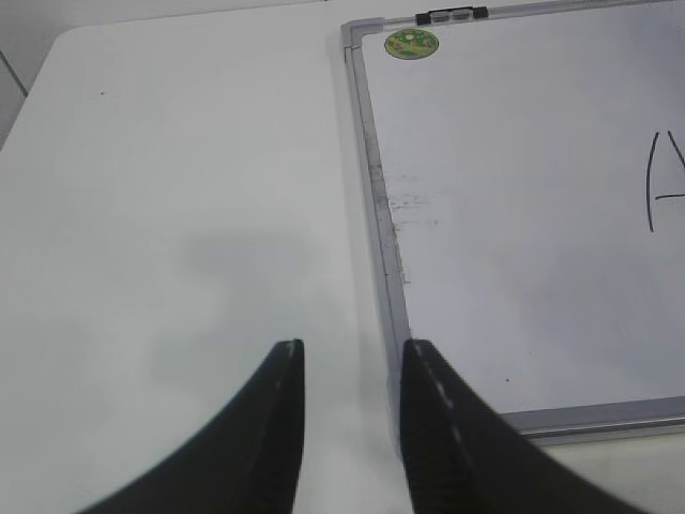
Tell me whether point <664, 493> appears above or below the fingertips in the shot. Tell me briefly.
Point <664, 493> appears below the fingertips in the shot.
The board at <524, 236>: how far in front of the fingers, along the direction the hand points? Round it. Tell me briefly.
To be level with the board at <524, 236>, the gripper must still advance 10 inches.
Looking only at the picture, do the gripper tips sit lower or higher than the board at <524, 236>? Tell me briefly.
The gripper tips are lower in the picture.
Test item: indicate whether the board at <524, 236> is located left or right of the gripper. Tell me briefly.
For alignment with the board at <524, 236>, the direction of travel is right.
